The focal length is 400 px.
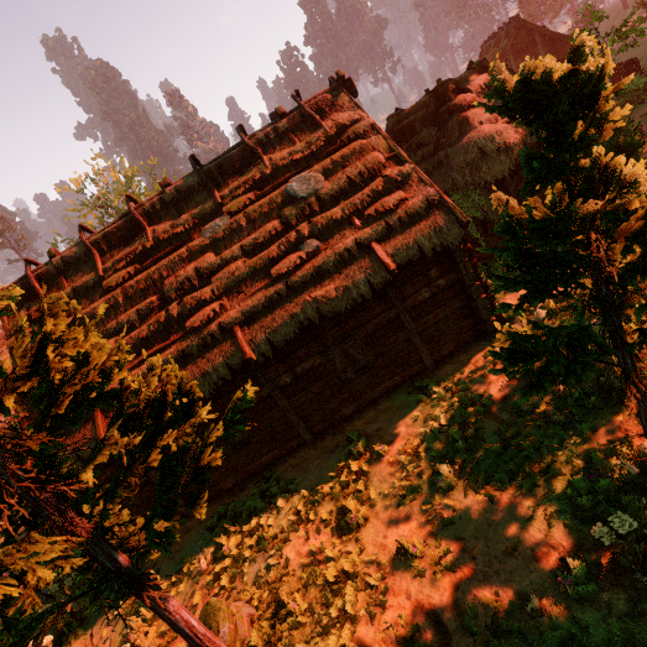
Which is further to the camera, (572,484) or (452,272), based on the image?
(452,272)

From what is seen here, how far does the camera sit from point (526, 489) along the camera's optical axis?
6867 millimetres

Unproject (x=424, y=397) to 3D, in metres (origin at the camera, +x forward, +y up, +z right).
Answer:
(9.99, -1.90, 2.60)

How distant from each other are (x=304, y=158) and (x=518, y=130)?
7.66 m

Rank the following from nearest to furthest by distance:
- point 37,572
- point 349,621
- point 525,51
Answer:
point 37,572, point 349,621, point 525,51

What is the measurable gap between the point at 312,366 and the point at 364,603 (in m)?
5.51

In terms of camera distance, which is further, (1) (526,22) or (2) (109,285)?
(1) (526,22)

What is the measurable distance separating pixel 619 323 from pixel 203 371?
27.4 ft

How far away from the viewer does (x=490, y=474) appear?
743 cm

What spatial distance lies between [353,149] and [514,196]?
21.1 feet

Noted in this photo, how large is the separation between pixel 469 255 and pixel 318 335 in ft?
14.8

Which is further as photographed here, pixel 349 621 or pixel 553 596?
pixel 349 621

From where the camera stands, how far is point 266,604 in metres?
7.03

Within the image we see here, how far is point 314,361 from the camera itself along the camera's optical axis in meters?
10.5

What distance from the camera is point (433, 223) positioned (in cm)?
970

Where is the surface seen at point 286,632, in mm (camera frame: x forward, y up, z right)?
(6312, -5027, -600)

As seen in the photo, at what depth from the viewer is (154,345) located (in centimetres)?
1051

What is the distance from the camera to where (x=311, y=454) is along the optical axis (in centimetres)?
1071

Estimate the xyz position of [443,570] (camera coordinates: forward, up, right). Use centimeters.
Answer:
(634, -407, 198)

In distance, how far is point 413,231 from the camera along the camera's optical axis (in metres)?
9.75

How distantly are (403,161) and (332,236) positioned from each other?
287 centimetres

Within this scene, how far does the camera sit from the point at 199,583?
8756mm

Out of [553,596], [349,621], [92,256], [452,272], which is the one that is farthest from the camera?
[92,256]
